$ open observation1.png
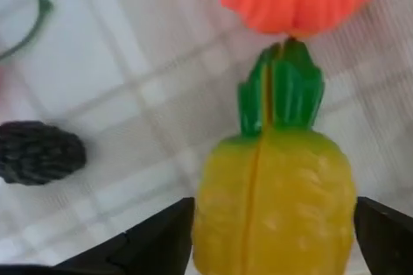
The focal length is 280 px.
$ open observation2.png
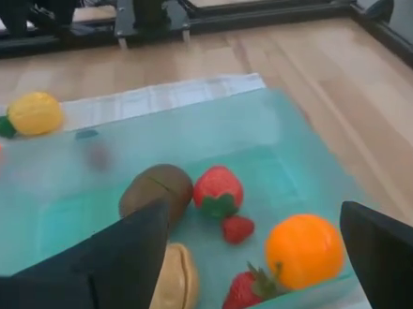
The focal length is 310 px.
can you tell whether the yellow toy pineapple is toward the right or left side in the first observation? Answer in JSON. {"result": "right"}
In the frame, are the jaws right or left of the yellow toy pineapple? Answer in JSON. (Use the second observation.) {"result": "right"}
